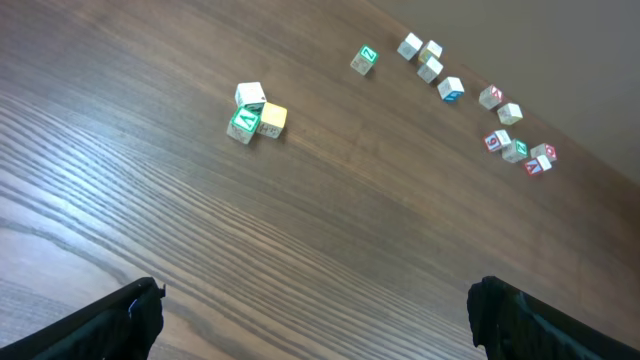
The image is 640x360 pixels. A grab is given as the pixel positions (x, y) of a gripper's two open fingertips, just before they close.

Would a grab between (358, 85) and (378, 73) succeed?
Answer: No

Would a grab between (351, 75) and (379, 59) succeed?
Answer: Yes

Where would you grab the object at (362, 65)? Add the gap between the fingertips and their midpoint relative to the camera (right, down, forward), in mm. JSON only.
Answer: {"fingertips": [[350, 53], [374, 72]], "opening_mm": 52, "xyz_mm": [71, -199, 547]}

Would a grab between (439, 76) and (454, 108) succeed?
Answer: Yes

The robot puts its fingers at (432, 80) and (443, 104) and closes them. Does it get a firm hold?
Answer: No

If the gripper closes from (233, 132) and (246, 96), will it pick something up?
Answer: No

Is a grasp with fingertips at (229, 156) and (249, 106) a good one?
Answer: No

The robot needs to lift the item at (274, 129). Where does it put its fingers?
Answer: [[225, 104], [288, 131]]

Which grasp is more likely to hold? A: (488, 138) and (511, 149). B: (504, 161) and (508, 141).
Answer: B

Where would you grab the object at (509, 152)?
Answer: [[484, 132], [518, 163]]

